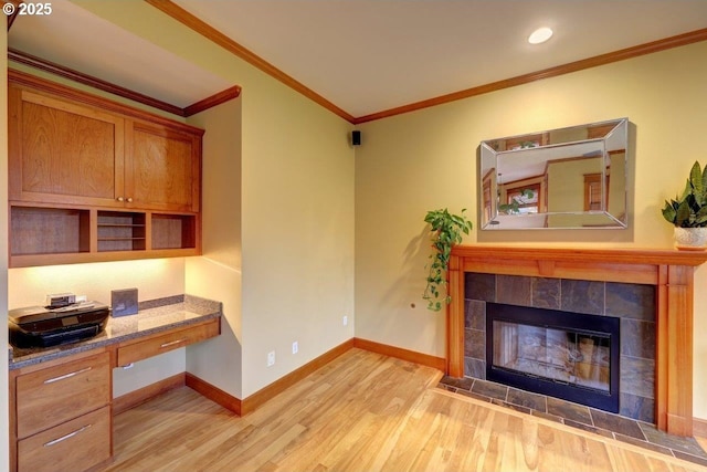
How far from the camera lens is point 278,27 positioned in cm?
193

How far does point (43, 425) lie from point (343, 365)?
7.14 ft

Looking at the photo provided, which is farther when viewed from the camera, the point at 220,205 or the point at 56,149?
the point at 220,205

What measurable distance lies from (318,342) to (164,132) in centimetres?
229

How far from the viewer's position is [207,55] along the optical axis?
198 cm

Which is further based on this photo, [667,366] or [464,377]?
[464,377]

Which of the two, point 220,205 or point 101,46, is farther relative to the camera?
point 220,205

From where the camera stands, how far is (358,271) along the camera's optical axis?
3471mm

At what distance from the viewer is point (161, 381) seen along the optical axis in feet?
8.27

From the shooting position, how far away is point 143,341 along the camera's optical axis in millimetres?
1917

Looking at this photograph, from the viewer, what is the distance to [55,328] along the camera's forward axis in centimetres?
159

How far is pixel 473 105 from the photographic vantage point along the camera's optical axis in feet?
9.02

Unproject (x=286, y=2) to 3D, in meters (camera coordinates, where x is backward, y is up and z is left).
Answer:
(-1.73, 1.38, 0.39)

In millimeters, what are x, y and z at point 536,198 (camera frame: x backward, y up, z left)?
(-2469, 316, -1538)

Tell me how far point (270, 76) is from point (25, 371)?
2.40 metres

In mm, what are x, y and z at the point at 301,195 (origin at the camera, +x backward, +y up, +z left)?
(-2748, 383, 492)

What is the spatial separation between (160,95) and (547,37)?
9.52ft

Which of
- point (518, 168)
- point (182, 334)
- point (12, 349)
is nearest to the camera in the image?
point (12, 349)

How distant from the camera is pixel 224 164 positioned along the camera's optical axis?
7.55ft

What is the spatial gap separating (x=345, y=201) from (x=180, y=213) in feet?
5.42

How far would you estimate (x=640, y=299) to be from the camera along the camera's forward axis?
2158 mm

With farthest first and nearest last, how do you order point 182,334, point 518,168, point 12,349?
point 518,168
point 182,334
point 12,349

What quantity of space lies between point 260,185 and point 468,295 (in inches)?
83.7
